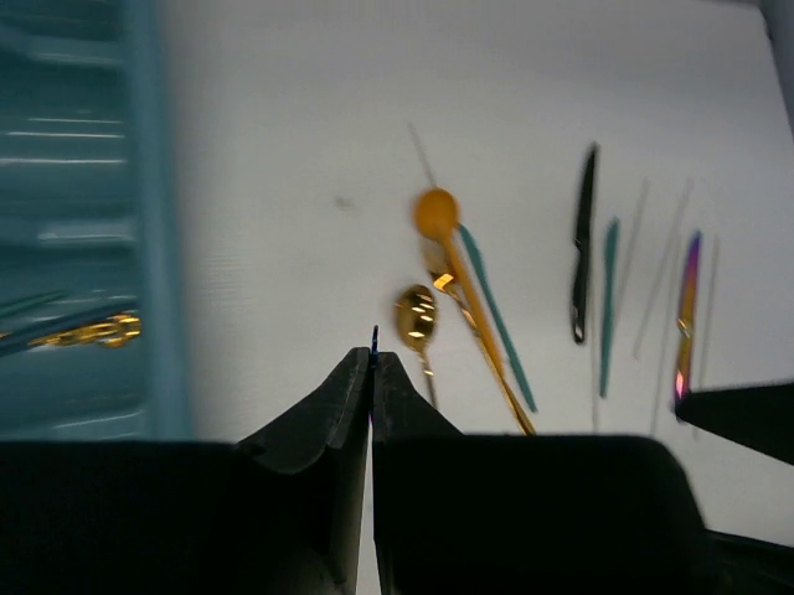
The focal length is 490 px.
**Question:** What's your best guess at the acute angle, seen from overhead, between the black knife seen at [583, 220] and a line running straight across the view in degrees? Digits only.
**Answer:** 80

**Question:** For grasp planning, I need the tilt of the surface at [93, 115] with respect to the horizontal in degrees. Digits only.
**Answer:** 39

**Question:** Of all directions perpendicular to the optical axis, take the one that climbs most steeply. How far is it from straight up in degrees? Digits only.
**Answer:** 68

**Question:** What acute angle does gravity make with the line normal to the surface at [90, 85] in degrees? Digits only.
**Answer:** 62

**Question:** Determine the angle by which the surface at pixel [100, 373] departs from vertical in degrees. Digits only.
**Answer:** 88

